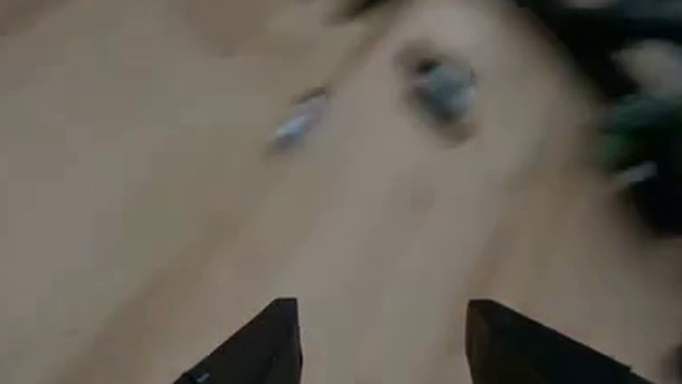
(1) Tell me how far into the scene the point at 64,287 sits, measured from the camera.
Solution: 21.2 centimetres, roughly.
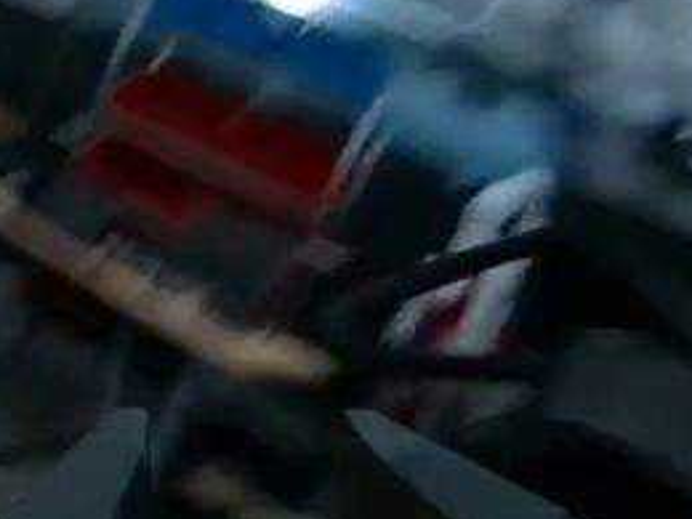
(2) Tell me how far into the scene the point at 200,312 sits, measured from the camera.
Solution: 279.5 centimetres, roughly.
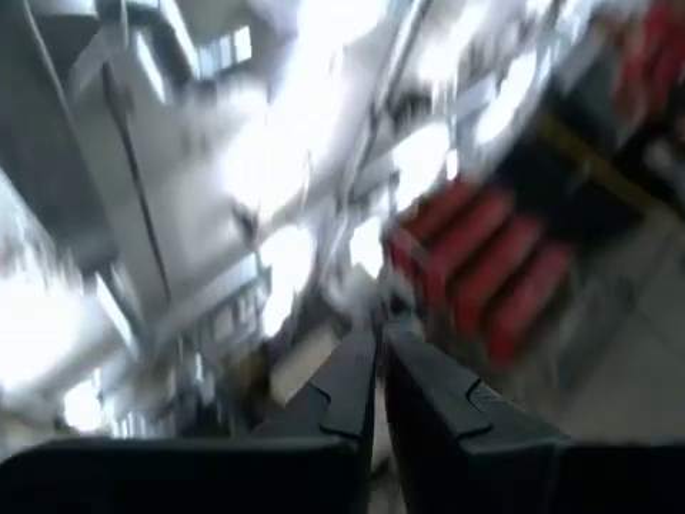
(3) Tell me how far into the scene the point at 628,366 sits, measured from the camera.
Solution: 232.1 centimetres, roughly.
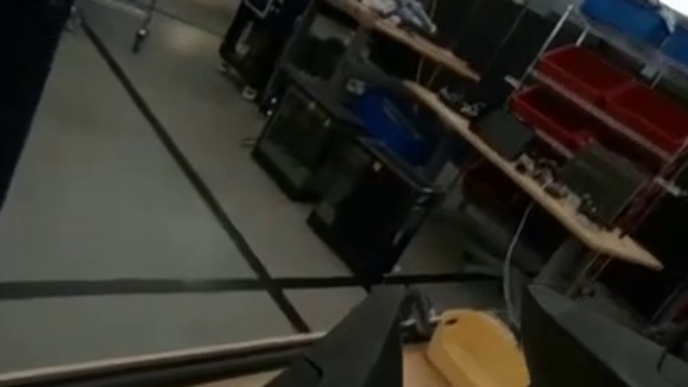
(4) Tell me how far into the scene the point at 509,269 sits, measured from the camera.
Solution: 313.1 centimetres, roughly.
